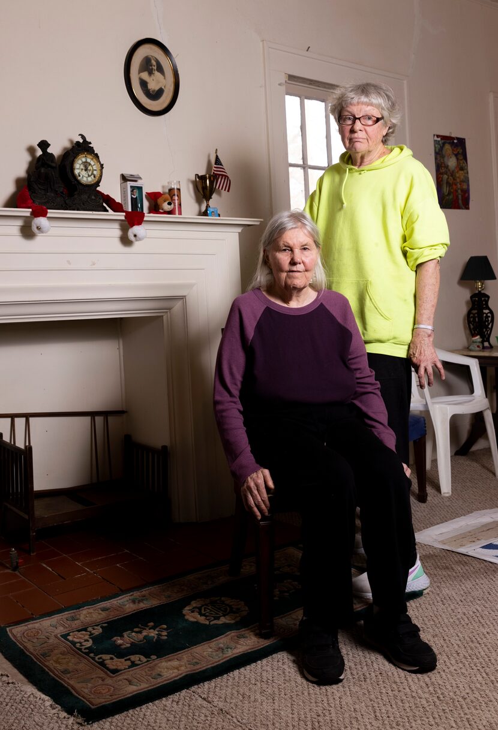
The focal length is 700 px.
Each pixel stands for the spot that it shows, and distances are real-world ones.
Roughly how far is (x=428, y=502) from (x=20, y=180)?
239cm

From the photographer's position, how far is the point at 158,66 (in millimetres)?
3234

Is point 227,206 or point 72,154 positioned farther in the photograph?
point 227,206

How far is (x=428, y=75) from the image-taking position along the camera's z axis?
4.43 meters

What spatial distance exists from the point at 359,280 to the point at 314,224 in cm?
26

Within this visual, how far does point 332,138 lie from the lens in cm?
416

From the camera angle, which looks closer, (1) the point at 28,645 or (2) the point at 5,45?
(1) the point at 28,645

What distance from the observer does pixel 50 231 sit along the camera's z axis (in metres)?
2.78

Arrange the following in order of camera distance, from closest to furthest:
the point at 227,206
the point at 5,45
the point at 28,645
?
the point at 28,645
the point at 5,45
the point at 227,206

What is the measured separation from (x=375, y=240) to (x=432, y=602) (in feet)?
3.90

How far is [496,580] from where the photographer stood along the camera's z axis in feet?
7.85

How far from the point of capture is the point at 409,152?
2.33 m

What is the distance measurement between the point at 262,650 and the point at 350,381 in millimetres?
819

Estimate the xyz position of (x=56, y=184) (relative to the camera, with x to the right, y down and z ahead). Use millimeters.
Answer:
(-786, -736, 2836)

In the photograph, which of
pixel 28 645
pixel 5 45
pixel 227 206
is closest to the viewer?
pixel 28 645

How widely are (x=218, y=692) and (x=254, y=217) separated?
246cm

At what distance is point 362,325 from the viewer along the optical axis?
230cm

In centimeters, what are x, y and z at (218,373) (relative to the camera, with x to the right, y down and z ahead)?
(-9, 3, 211)

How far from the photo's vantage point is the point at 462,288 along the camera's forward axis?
182 inches

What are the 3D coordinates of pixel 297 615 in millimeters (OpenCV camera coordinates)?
(152, 779, 2168)

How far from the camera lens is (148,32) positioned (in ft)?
10.5

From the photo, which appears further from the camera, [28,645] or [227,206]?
[227,206]

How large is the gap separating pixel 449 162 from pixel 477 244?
586 millimetres
